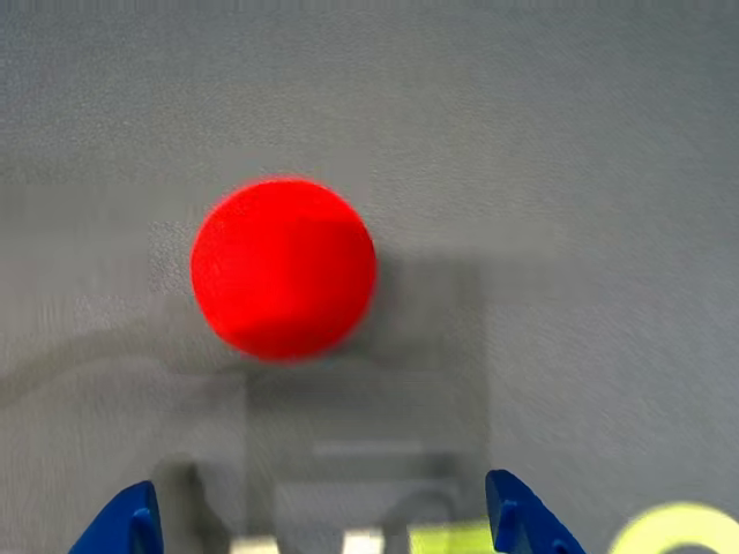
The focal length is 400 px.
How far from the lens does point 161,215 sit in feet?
0.52

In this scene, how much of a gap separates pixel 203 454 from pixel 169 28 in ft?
0.57

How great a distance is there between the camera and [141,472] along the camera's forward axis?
147mm

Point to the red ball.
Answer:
(284,269)

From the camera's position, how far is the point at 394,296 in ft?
0.55

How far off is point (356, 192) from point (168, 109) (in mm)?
84

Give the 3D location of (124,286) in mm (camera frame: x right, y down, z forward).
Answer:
(-93, 2, 154)

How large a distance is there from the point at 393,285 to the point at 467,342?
4.0 cm

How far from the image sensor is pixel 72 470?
0.474ft

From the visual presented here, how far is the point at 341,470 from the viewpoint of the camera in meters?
0.16

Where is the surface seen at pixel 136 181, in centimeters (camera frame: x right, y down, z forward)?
(-9.2, -4.0, 16.0)

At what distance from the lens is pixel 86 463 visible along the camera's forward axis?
145 mm

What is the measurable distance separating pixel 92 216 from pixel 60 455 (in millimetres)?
90

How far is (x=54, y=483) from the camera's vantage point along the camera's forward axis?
0.469ft

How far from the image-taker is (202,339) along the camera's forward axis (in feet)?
0.51
